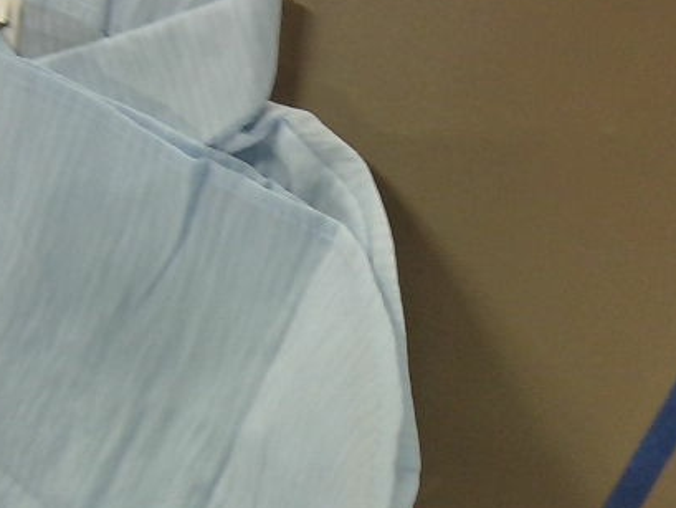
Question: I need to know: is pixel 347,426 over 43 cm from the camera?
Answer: No.

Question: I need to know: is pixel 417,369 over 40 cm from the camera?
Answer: No.

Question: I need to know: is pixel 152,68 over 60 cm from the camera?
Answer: No.

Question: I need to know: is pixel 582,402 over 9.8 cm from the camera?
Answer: Yes.

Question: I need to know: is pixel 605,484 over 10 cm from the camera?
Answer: Yes.

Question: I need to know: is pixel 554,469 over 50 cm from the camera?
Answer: No.

